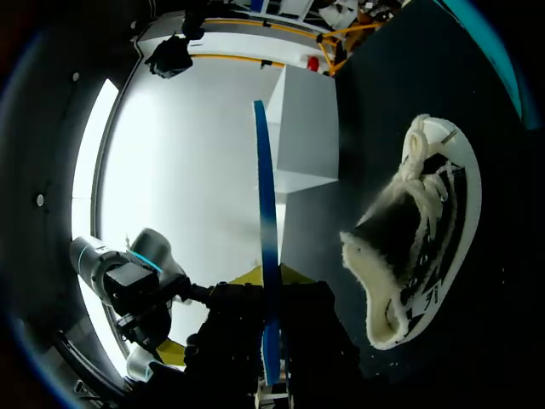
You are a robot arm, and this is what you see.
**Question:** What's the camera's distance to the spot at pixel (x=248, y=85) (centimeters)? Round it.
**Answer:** 155 cm

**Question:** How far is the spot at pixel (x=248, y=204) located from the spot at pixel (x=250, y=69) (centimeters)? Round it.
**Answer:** 146 cm

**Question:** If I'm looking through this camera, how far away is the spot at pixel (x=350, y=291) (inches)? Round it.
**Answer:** 11 in

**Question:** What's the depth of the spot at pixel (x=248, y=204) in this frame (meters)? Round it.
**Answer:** 1.58 m

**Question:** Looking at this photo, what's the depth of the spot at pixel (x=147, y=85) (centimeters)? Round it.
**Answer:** 131 cm

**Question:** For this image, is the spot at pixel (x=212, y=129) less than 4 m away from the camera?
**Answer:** Yes

